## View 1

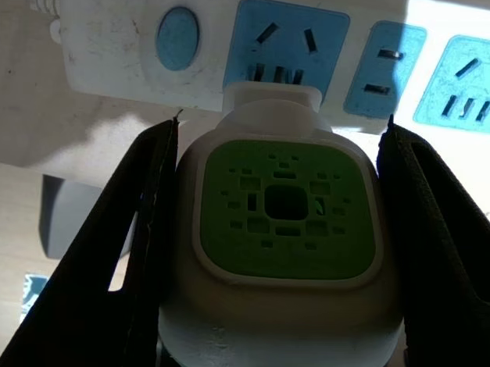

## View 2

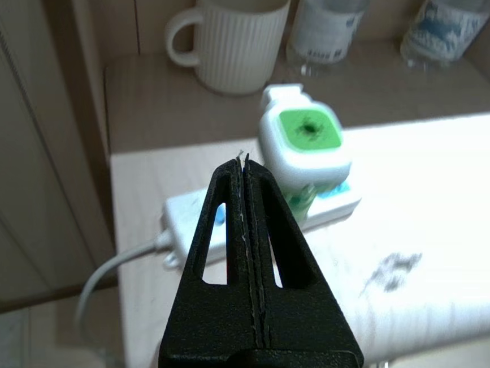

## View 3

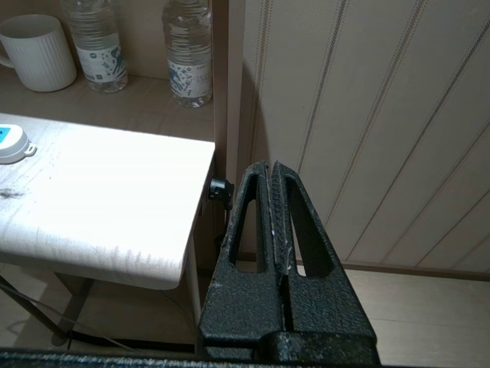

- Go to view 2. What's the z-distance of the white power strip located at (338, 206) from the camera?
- approximately 30.4 cm
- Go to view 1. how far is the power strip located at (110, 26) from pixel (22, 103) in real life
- approximately 7.3 cm
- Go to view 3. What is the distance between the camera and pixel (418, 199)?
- approximately 76.8 cm
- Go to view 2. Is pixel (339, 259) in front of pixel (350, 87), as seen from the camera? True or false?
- true
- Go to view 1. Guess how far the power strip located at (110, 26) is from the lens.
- approximately 15.1 cm
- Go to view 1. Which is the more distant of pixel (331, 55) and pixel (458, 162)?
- pixel (458, 162)
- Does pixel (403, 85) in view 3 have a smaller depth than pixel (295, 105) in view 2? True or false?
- false
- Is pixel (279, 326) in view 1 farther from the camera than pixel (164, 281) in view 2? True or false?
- false
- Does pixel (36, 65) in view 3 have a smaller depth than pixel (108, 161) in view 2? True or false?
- false
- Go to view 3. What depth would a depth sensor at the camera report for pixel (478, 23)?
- approximately 48.8 cm
